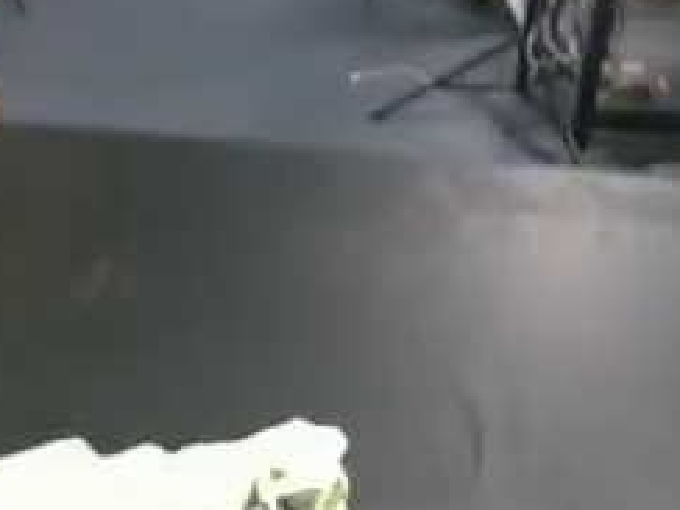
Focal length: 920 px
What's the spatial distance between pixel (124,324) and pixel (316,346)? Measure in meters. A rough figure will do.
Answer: 0.1 m.
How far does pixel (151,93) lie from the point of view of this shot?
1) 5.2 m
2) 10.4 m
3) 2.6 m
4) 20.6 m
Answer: 3) 2.6 m
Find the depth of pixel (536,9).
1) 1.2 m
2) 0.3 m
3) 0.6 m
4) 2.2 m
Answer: 4) 2.2 m
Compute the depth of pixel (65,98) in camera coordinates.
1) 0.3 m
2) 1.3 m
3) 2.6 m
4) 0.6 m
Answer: 3) 2.6 m
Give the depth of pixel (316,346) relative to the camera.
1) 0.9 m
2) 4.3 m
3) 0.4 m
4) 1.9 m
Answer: 3) 0.4 m
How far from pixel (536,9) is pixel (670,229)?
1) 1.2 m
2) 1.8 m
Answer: 2) 1.8 m
